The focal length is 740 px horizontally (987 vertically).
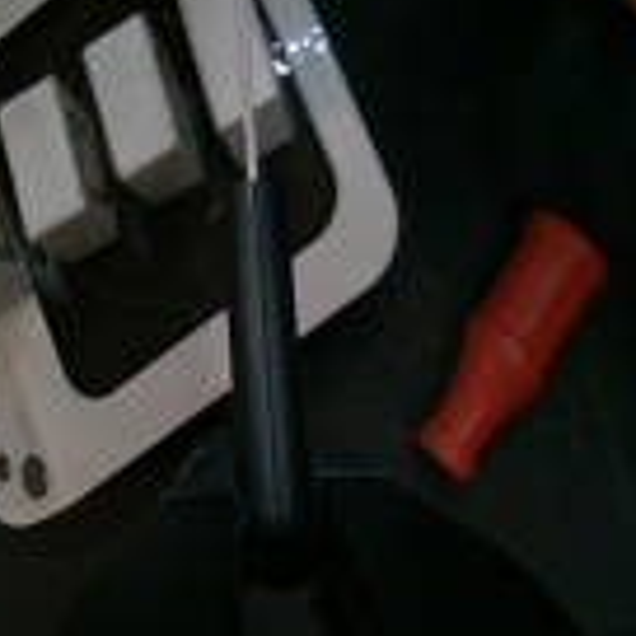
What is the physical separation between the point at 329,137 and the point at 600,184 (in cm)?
10.1

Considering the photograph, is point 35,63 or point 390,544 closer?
point 390,544

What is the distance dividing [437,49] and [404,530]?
0.21m

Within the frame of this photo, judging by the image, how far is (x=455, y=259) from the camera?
28.0 centimetres

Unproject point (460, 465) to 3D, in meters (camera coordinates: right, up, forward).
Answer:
(0.048, -0.038, 0.257)

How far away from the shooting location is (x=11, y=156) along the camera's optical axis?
0.23 m

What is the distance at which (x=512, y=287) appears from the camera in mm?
257

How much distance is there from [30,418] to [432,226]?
15.9 cm

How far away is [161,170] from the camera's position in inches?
9.22

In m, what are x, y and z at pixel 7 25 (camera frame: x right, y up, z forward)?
(-0.118, 0.083, 0.271)

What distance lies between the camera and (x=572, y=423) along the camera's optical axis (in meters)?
0.28

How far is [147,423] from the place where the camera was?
0.841ft

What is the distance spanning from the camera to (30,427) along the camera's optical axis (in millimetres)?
262

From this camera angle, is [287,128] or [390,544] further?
[287,128]

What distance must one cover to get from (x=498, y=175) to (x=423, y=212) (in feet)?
0.09

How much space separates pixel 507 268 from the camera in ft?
0.86
